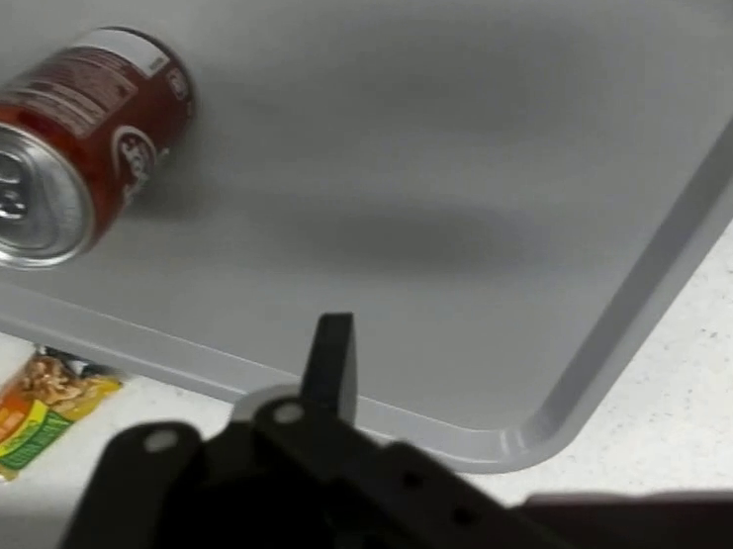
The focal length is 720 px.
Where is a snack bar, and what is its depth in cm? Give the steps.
Position in the image: (30, 414)
Endpoints: (3, 385), (52, 443)
Size in pixels = √((52 − 3)² + (443 − 385)²) = 76 px
True size ≈ 4.3 cm
Depth = focal length × true size ÷ size in pixels = 720 × 4.3 ÷ 76 = 40.7 cm
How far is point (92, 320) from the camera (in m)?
0.39
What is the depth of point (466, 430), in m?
0.42
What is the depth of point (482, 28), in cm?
29.6
